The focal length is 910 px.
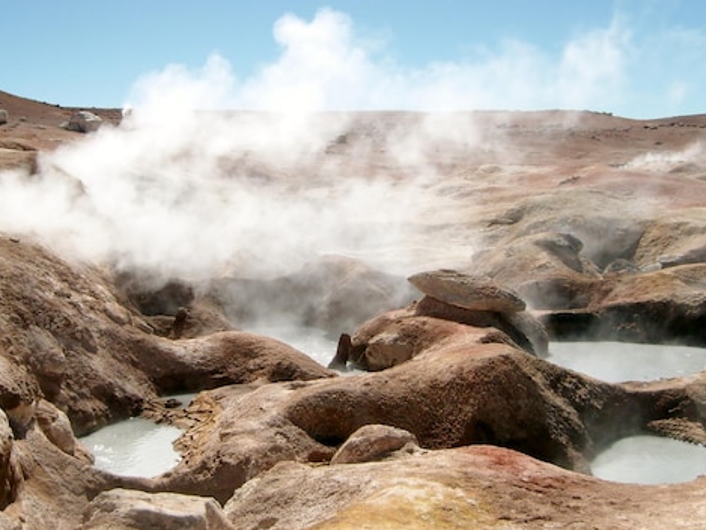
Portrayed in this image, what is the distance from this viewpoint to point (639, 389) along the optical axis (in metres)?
18.2

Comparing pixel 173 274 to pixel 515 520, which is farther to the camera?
pixel 173 274

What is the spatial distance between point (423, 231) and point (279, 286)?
11612 millimetres

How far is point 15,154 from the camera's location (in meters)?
26.6

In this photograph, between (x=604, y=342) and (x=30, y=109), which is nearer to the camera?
(x=604, y=342)

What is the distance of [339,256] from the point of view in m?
29.2

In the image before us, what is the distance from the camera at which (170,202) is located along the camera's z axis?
100 feet

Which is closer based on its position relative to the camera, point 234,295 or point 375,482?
point 375,482

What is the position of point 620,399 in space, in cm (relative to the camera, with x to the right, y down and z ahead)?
(516, 259, 1770)

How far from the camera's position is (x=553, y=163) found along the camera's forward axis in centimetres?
6332

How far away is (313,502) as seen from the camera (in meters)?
11.4

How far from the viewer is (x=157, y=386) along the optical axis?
20400 mm

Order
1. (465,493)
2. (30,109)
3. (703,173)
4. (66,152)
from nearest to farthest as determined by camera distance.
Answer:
1. (465,493)
2. (66,152)
3. (703,173)
4. (30,109)

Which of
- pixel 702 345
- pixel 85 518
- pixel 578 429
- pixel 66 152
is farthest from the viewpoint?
pixel 66 152

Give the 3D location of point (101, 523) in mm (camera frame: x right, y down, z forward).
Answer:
(-2306, 2367, 8432)

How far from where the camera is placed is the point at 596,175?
4376 centimetres

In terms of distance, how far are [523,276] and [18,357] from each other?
53.8 feet

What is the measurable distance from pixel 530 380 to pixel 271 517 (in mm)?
6390

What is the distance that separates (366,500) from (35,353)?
9.39 meters

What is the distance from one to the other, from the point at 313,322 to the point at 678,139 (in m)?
61.0

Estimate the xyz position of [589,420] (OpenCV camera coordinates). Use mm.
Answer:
(4318, 2846, 16812)

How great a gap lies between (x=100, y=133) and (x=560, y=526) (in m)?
36.3

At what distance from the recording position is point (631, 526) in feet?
32.8
